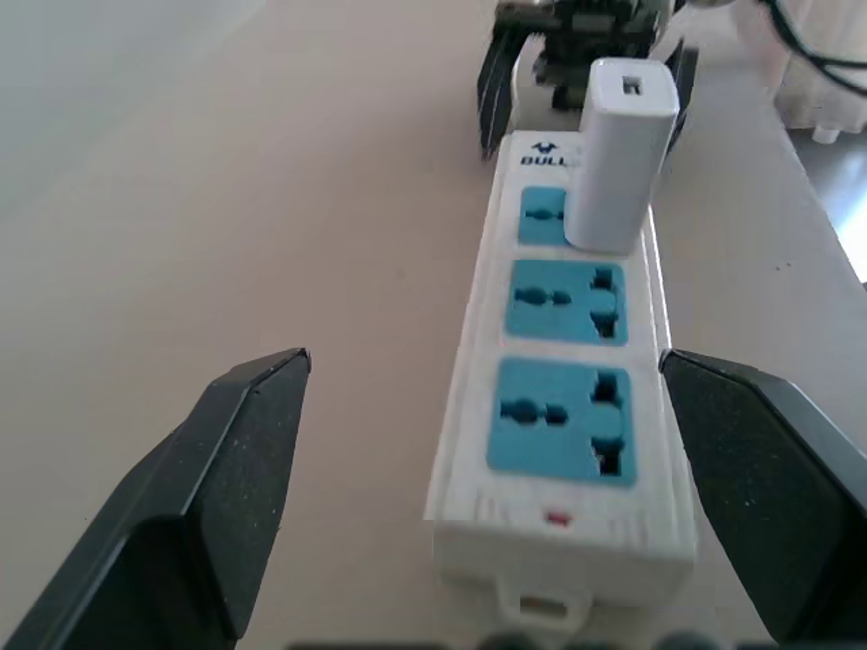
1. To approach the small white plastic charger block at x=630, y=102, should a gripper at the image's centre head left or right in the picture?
Right.
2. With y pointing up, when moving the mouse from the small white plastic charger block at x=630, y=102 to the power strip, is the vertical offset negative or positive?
Negative.
